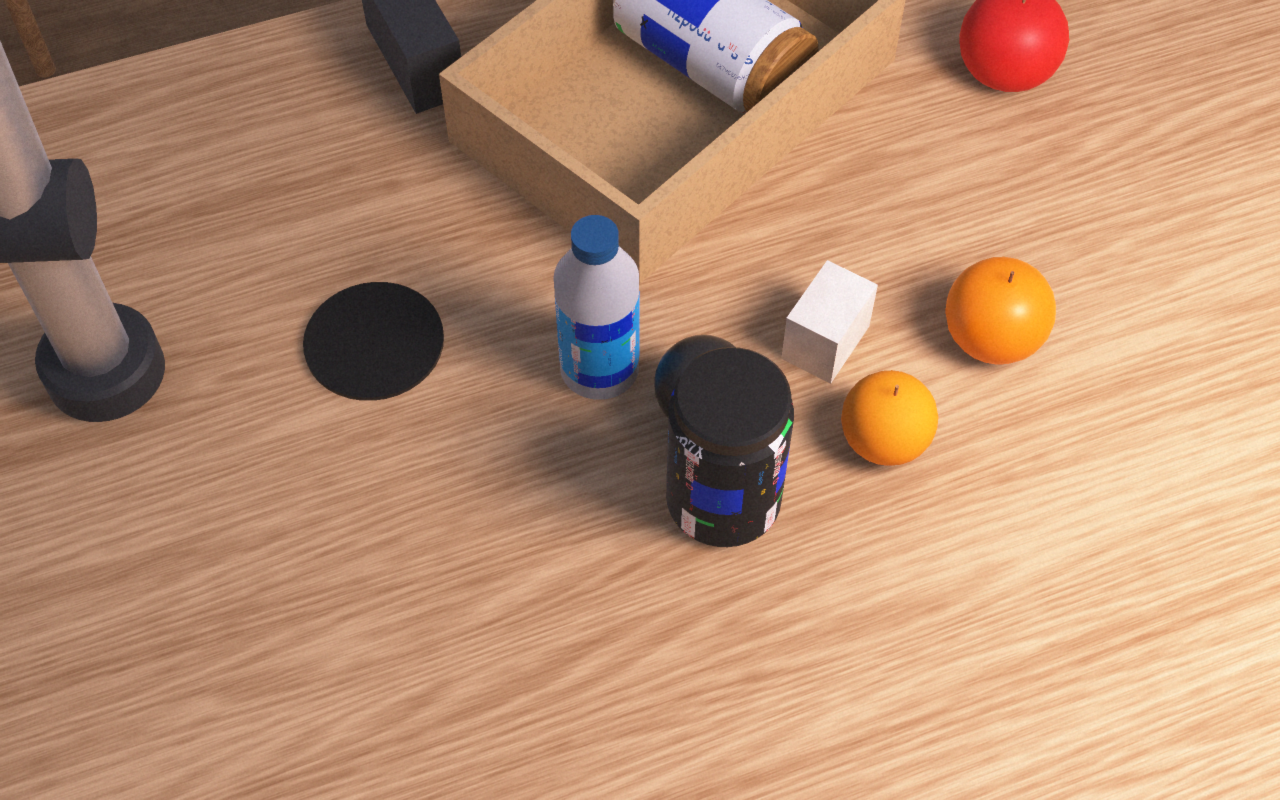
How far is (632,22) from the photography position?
1.291 metres

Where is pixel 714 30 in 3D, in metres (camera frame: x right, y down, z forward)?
(0.056, -0.276, 1.249)

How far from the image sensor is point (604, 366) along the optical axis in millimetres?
1131

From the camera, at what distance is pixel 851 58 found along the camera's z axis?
4.160 feet

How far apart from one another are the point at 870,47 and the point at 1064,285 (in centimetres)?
23.8

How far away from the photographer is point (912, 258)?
1.231m

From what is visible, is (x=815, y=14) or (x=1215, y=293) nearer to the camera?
(x=1215, y=293)

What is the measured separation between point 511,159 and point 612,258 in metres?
0.212

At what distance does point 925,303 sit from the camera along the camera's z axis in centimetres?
121.0

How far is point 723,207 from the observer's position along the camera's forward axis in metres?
1.252

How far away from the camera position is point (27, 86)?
1.321m

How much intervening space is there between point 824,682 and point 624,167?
17.16 inches

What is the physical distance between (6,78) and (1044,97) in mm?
775

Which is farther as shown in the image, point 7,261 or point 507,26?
point 507,26

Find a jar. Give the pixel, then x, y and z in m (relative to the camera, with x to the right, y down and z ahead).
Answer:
(721, 43), at (0.061, -0.265, 1.247)

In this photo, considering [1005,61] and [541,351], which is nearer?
[541,351]

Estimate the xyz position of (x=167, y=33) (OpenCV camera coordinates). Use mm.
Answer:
(-688, -534, 2438)

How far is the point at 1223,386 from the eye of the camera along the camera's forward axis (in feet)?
3.846
